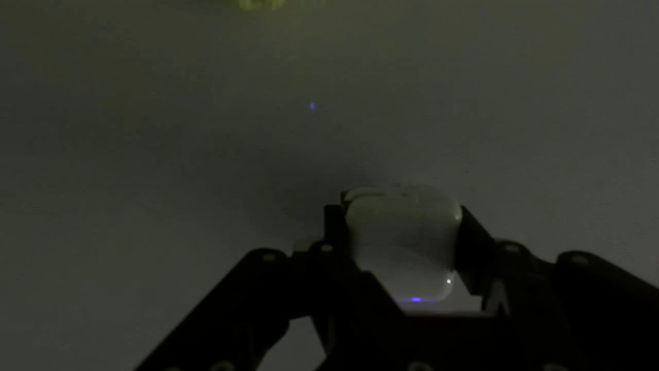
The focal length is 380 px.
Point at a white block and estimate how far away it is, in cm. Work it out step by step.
Position in the image: (403, 263)
Edges: (402, 185), (408, 302)
Size in the image = √((408 − 402)² + (302 − 185)²) = 117 px
Real size ≈ 4.8 cm
Depth = focal length × real size / size in the image = 380 × 4.8 / 117 = 15.6 cm
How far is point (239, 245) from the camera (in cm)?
19.8
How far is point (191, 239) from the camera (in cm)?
19.8
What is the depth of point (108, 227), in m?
0.20
